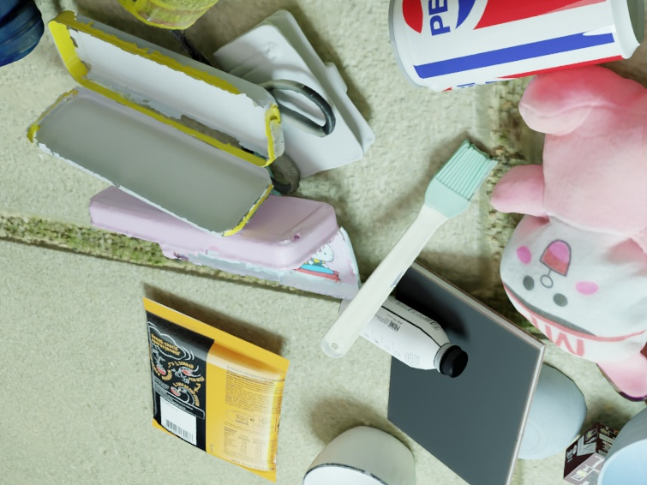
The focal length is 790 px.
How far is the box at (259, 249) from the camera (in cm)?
62.8
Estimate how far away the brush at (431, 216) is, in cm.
59.6
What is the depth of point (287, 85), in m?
0.55
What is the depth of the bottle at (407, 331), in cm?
63.4
